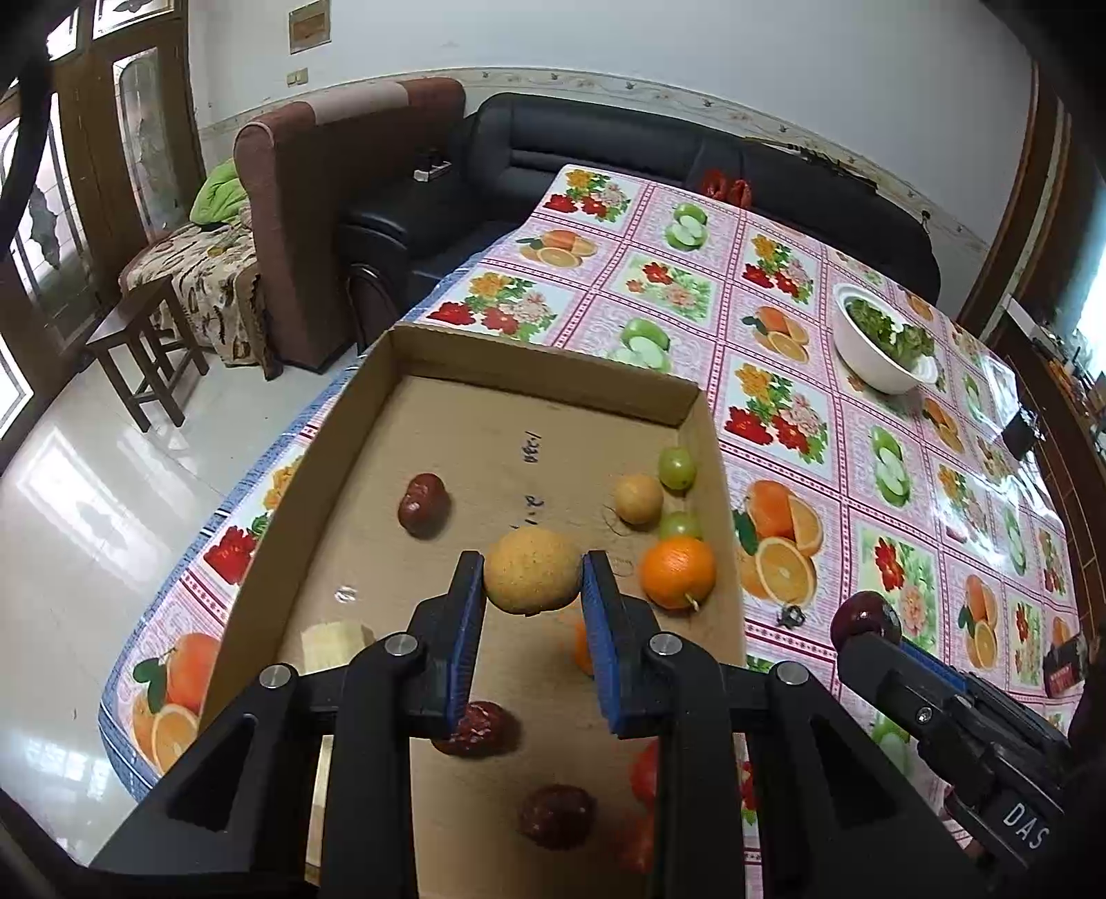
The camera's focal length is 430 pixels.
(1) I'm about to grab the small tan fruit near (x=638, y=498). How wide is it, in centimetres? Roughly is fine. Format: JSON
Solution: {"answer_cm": 3}
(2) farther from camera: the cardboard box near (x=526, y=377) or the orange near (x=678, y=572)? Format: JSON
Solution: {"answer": "cardboard box"}
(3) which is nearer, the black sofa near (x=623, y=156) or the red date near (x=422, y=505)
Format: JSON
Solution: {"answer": "red date"}
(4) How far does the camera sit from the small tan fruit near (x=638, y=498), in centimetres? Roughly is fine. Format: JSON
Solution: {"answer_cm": 21}
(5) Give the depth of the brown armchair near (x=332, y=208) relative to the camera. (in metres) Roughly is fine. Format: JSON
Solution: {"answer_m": 1.04}
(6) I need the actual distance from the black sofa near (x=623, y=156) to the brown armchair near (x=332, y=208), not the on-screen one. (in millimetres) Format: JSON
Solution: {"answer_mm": 946}
